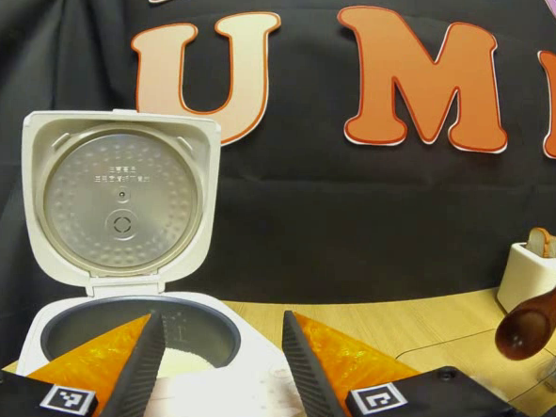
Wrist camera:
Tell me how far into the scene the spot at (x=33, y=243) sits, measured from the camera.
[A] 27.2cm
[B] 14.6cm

A

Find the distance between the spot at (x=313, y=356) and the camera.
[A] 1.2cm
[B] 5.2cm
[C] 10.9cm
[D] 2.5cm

C

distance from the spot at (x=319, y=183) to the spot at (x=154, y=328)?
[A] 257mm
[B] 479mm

B

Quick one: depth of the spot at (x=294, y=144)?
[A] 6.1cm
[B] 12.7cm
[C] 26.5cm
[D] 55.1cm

D

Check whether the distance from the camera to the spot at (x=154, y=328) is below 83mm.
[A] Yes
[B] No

B

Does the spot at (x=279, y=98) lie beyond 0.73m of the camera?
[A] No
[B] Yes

A

